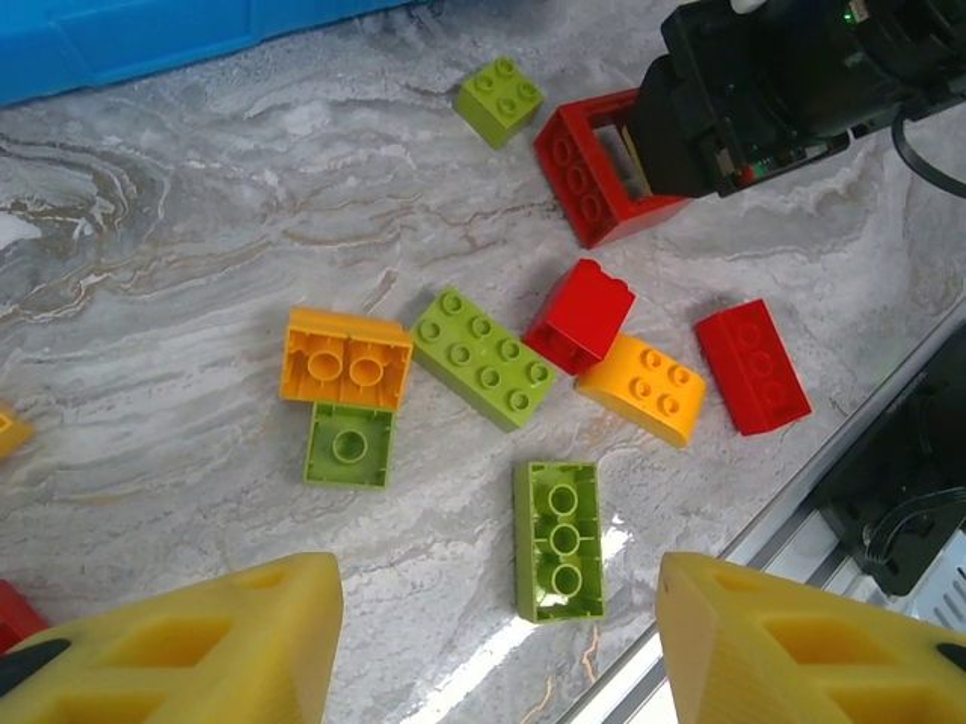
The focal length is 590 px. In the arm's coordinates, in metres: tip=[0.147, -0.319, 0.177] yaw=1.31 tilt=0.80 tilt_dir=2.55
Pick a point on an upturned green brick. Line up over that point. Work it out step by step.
Upturned green brick: at (559, 540)
Going straight down, the gripper lands at: (374, 563)
Offset right in the picture ≈ 0.074 m
Offset up in the picture ≈ 0.009 m
Picture right, in the arm's axes = (cos(yaw), sin(yaw)) = (cos(1.31), sin(1.31)) = (0.258, 0.966)
Picture up, in the arm's axes = (-sin(yaw), cos(yaw)) = (-0.966, 0.258)
Move = offset right × picture right + offset up × picture up = 0.074 × (0.258, 0.966) + 0.009 × (-0.966, 0.258) = (0.010, 0.074) m
Target = tip + move = (0.147, -0.319) + (0.010, 0.074) = (0.157, -0.245) m
Length of the move = √(0.010² + 0.074²) = 0.075 m
Already lined up (within 0.02 m)? 0.075 ≥ 0.02, so no
